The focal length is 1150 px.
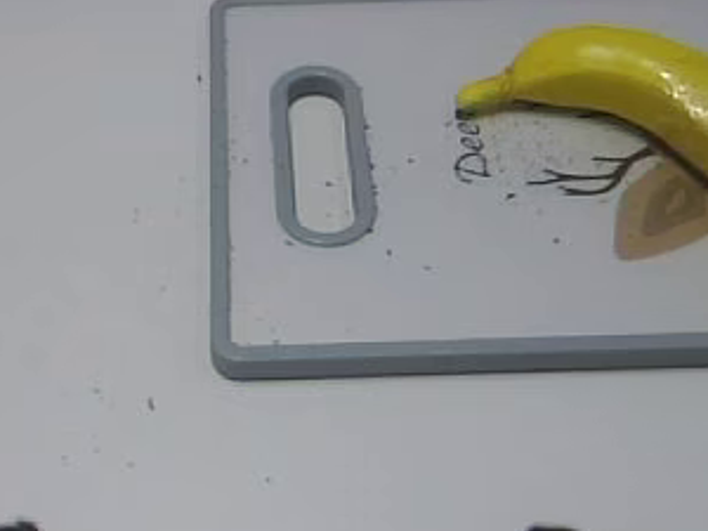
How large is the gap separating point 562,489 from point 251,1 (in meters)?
0.292

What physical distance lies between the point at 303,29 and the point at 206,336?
18.7 centimetres

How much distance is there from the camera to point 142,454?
1.299ft

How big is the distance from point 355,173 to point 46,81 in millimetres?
156

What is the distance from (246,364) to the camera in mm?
416

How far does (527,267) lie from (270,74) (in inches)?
6.19

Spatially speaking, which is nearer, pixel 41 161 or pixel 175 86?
pixel 41 161

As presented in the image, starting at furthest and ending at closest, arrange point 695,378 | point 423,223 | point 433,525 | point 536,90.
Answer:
point 536,90 → point 423,223 → point 695,378 → point 433,525

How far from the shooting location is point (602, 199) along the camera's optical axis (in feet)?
1.578

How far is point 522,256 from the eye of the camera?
18.04 inches

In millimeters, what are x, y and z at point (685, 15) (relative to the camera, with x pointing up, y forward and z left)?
(117, 567, -155)

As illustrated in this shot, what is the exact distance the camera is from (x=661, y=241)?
46.6 centimetres

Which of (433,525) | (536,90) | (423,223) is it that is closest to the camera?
(433,525)

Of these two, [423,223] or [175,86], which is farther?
[175,86]

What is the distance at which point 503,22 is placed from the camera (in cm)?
56.0

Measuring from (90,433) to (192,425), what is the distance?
0.118ft

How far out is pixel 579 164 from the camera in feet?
1.622

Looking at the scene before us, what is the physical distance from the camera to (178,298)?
0.444m

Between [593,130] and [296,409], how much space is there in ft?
0.625

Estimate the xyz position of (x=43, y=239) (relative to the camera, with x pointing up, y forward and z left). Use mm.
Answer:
(11, 462, 126)

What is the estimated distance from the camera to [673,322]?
0.440 m

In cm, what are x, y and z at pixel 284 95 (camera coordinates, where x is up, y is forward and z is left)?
(7.6, 52.0, 3.1)

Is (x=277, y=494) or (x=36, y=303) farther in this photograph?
(x=36, y=303)
